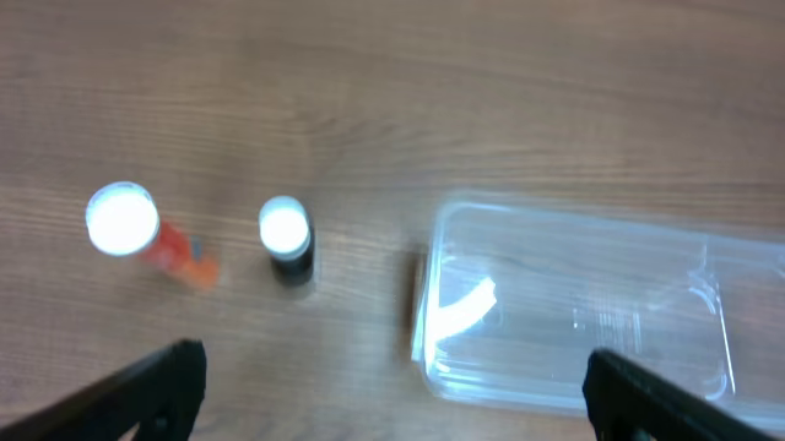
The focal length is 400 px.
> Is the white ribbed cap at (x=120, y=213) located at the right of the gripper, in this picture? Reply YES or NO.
NO
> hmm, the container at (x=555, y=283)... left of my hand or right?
right
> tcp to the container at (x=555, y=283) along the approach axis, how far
0.241 m
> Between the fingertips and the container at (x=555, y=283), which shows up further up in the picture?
the container at (x=555, y=283)
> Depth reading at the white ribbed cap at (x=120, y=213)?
0.215 m
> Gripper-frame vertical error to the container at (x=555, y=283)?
down by 0.145 m
